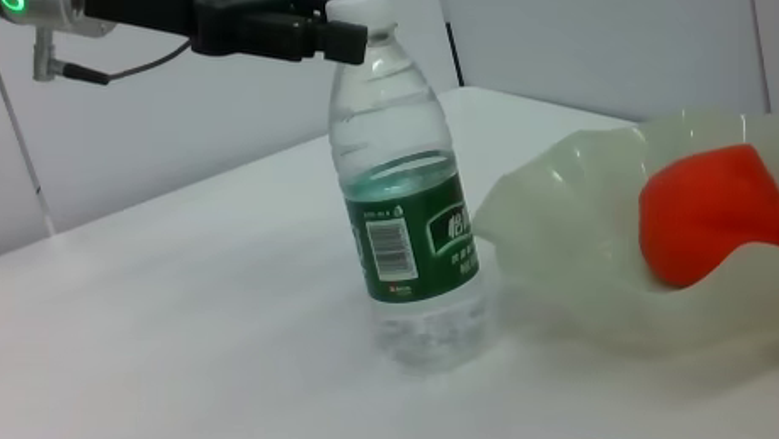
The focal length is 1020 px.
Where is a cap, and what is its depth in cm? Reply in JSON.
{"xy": [368, 11], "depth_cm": 48.6}
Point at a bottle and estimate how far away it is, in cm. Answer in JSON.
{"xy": [390, 138], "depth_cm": 49.3}
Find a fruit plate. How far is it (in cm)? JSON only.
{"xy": [559, 217], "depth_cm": 58.9}
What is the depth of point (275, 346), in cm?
57.6
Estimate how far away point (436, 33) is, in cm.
101.5
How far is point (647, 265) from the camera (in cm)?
56.5
